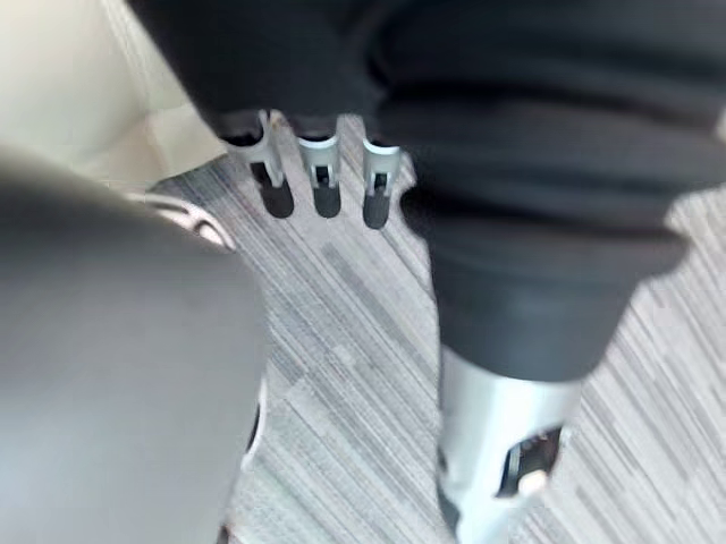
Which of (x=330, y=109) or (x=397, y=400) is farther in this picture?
(x=397, y=400)

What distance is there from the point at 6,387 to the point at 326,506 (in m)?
0.564

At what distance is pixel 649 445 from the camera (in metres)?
0.820

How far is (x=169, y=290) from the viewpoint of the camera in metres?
0.088

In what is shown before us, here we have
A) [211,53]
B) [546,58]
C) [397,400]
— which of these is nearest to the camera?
[546,58]

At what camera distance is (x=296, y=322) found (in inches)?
21.14

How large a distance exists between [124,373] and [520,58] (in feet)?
0.353

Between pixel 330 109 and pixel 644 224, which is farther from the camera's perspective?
pixel 330 109

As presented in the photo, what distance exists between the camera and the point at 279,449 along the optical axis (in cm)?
51.0

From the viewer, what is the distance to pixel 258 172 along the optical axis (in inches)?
5.86

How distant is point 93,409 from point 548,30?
11.8 cm

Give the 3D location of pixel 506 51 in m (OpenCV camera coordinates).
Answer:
(0.027, -0.047, 0.070)

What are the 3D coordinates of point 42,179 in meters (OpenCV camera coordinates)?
(-0.077, -0.024, 0.080)

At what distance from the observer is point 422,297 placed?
0.627m

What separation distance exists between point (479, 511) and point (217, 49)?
0.499 feet

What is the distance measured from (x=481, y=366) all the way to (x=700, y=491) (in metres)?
1.256

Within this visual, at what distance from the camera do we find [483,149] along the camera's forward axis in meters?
0.073

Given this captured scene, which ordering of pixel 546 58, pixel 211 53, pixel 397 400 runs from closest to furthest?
pixel 546 58
pixel 211 53
pixel 397 400

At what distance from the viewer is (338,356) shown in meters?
0.557

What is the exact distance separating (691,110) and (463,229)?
52 mm

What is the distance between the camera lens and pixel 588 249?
76mm

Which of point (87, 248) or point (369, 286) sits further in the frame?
point (369, 286)

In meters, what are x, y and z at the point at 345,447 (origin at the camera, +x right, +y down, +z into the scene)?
(-0.042, 0.262, 0.544)
